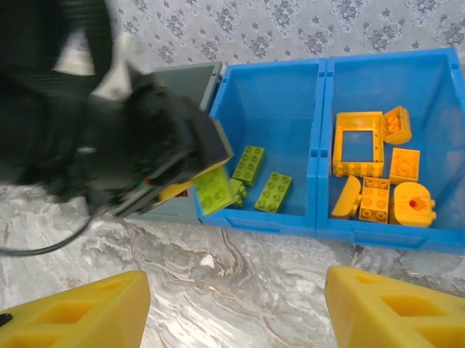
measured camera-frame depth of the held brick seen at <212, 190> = 244 millimeters
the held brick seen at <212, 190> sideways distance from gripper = left 18 millimeters
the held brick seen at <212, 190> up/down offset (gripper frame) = down 45 millimeters
